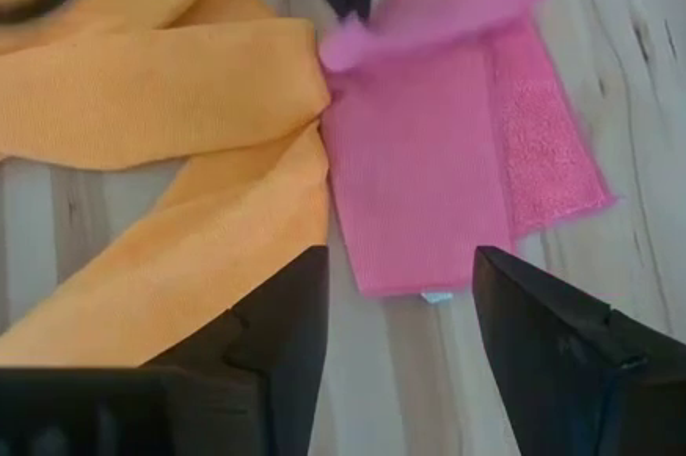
Prompt: Looking at the fingertips, which is closer: the orange towel at column 160, row 72 or the pink towel at column 465, row 168?
Response: the pink towel

Prompt: What's the hand-relative offset to the white tag at column 434, row 296?
Response: 1.7 inches right, 5.5 inches down and 7.7 inches forward

